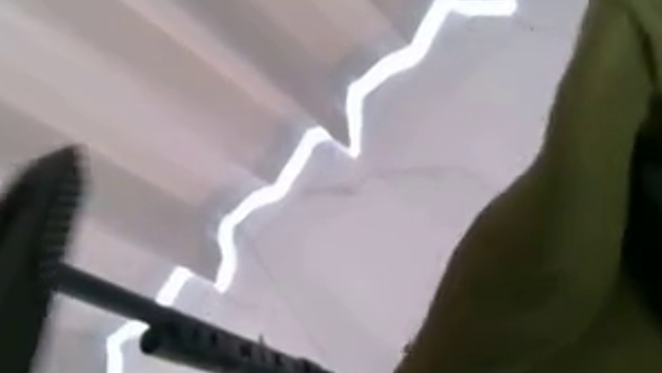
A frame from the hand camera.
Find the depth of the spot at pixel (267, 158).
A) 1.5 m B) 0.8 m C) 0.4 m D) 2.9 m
A) 1.5 m
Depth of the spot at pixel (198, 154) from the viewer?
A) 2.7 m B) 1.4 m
B) 1.4 m
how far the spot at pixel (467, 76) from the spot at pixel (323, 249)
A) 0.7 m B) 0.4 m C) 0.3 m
B) 0.4 m
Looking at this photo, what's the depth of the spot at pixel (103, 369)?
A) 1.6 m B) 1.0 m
A) 1.6 m
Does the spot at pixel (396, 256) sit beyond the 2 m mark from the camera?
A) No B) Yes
A) No
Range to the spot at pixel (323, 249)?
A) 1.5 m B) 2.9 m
A) 1.5 m
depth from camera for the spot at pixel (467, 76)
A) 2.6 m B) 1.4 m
B) 1.4 m
